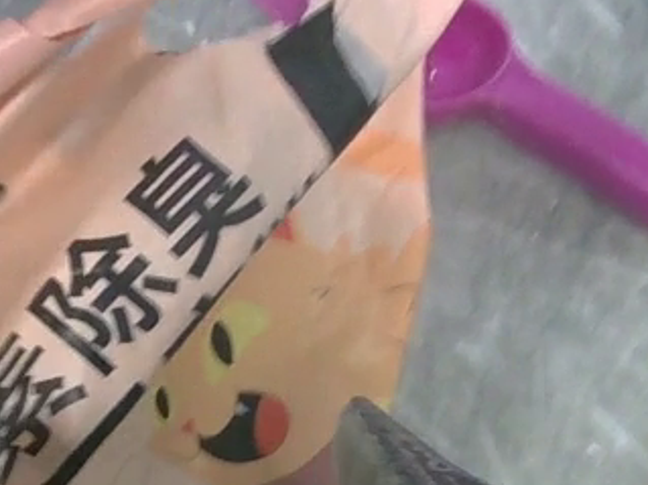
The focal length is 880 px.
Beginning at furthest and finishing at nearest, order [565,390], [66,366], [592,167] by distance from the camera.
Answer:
[592,167] → [565,390] → [66,366]

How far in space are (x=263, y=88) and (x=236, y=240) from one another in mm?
29

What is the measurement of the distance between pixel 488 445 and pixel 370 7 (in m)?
0.188

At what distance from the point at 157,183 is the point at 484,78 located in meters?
0.219

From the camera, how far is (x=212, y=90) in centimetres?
16.6

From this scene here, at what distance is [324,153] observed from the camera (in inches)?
6.63

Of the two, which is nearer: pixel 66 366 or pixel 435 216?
pixel 66 366

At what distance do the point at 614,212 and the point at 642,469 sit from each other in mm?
106

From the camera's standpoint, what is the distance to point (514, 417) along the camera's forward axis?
321mm

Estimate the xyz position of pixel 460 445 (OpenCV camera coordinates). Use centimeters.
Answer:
(4.7, 7.2, 31.5)

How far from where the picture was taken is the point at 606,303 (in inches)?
13.66

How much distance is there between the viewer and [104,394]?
0.513 ft

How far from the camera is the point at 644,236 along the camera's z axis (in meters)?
0.362

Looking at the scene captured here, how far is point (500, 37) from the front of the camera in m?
0.361

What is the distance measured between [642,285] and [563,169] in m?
0.054

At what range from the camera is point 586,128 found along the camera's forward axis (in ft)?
1.140

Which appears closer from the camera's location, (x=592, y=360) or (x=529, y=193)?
(x=592, y=360)

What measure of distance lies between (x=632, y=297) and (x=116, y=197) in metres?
0.244

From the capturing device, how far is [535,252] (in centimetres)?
35.8

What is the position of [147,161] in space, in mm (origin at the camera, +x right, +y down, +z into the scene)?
(-33, -15, 162)

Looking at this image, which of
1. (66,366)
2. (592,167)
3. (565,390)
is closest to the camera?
(66,366)

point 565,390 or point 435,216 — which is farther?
point 435,216

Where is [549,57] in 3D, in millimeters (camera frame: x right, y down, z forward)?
(98, -81, 414)
